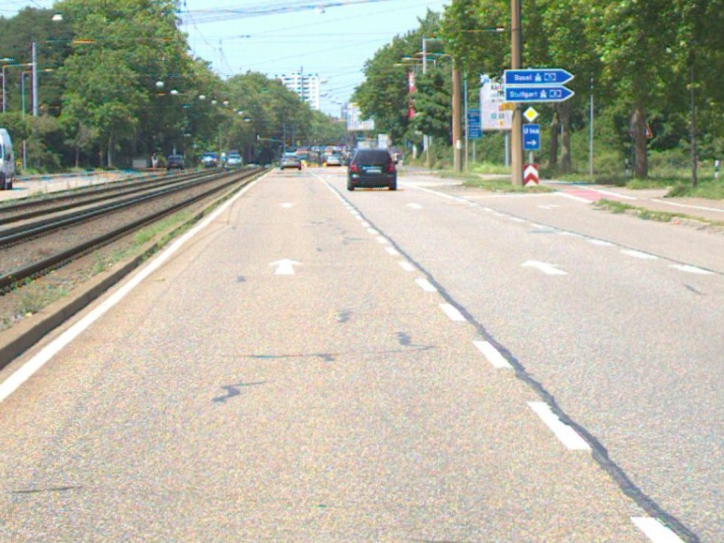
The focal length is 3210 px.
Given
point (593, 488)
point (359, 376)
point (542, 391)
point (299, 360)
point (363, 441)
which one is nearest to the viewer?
point (593, 488)

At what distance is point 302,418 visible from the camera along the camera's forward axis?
19107 millimetres

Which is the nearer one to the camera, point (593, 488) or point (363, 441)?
point (593, 488)

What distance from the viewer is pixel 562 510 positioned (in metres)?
14.4

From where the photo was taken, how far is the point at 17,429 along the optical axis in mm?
18411

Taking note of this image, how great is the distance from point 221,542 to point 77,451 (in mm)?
4040

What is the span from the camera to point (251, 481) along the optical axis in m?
15.6

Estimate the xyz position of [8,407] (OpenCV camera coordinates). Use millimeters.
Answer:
(-2197, 837, 19994)

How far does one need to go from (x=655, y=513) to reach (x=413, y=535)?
58.2 inches

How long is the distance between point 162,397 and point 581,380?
319 cm

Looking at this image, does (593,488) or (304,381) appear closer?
(593,488)

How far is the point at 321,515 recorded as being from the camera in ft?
46.7

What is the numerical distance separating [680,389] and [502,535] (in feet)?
27.4

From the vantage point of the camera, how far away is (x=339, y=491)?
49.9 ft

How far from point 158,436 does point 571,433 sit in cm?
232

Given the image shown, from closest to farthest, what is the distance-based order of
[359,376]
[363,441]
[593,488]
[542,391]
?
[593,488]
[363,441]
[542,391]
[359,376]

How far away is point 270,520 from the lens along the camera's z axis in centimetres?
1396

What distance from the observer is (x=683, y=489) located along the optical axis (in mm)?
15301

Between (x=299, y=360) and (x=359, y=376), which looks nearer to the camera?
(x=359, y=376)

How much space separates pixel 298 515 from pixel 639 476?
7.46 feet

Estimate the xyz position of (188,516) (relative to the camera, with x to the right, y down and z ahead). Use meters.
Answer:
(-0.76, 1.07, 14.11)

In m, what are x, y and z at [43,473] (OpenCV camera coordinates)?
(-1.58, 0.99, 15.91)

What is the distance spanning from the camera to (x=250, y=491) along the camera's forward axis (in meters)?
15.1
